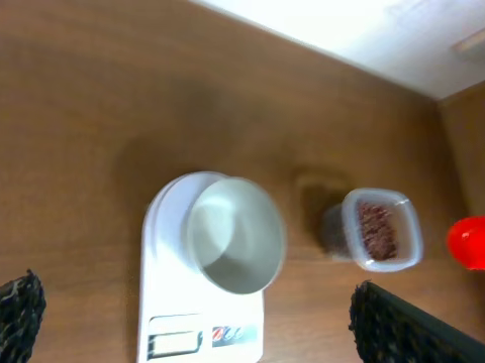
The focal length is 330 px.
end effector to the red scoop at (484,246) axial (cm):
22
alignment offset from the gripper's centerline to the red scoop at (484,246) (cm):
right by 31 and down by 15
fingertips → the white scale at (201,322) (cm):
29
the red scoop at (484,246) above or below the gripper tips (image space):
above
